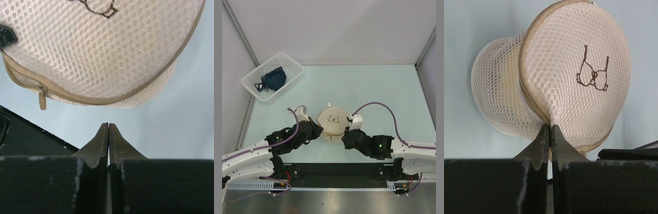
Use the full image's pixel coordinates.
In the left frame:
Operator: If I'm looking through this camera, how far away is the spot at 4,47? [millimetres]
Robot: About 142 mm
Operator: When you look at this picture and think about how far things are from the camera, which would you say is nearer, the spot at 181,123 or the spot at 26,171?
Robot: The spot at 26,171
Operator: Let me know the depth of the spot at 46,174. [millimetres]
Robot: About 33 mm
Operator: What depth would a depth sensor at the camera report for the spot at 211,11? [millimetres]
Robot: About 236 mm
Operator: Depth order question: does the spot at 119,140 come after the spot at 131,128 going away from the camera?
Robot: No
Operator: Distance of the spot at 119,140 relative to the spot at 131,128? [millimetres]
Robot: About 170 mm
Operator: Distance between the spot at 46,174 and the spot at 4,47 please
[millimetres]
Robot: About 144 mm
